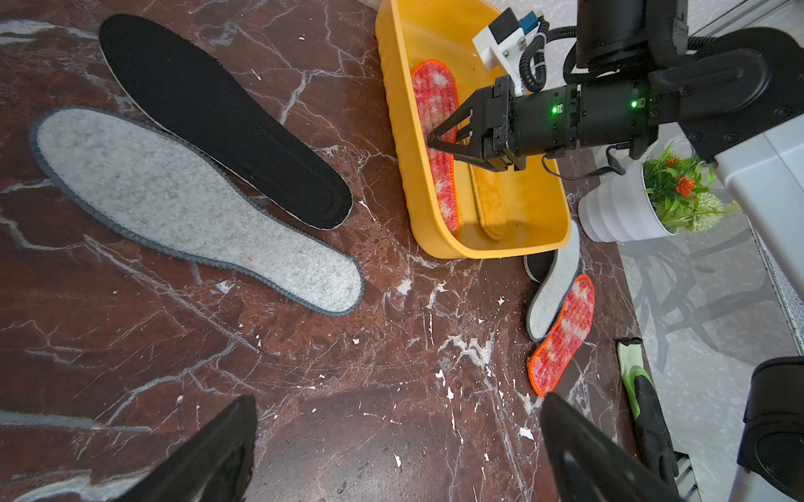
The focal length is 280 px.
**Question:** When packing items in order from the camera's right side to its left side, would the gripper be packed before the grey felt insole at <143, 182>? Return JSON.
**Answer:** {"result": "yes"}

**Question:** In the camera view, which side of the grey felt insole at <143, 182>, left or right, faces away from the gripper? Return JSON.
**Answer:** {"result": "left"}

**Question:** Suppose a hand presses on the camera-view right side of the black insole at <177, 82> and shoves it sideways; will the black insole at <177, 82> go toward the gripper or away from the gripper? Return JSON.
**Answer:** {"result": "away from the gripper"}

**Question:** If the photo is revealed on screen with an upward wipe, which of the grey felt insole at <143, 182> or the black insole at <177, 82> shows up first? Return JSON.
**Answer:** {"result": "the grey felt insole"}

